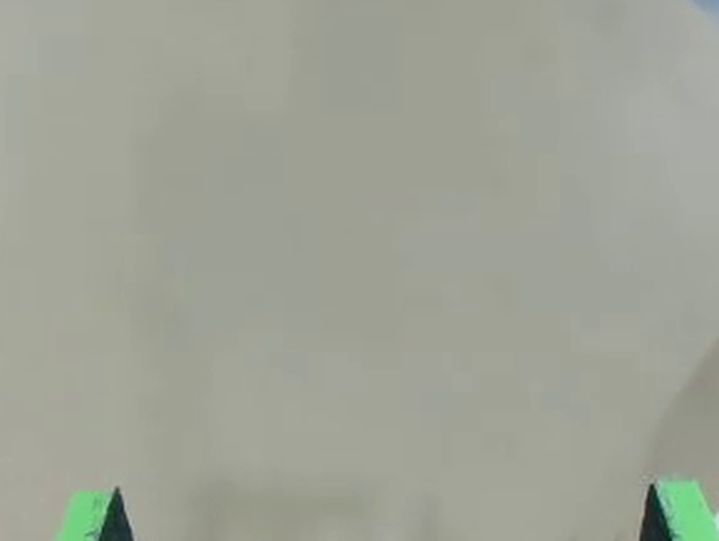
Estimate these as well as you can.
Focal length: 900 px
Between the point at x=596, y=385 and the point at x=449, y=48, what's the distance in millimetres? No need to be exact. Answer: 212 millimeters
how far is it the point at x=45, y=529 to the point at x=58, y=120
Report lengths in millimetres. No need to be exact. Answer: 223 millimeters
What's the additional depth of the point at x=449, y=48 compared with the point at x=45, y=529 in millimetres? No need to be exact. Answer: 95 millimeters
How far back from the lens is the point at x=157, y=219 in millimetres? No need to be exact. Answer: 473 millimeters
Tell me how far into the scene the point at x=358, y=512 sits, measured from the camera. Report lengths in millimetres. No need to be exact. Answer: 438 millimeters
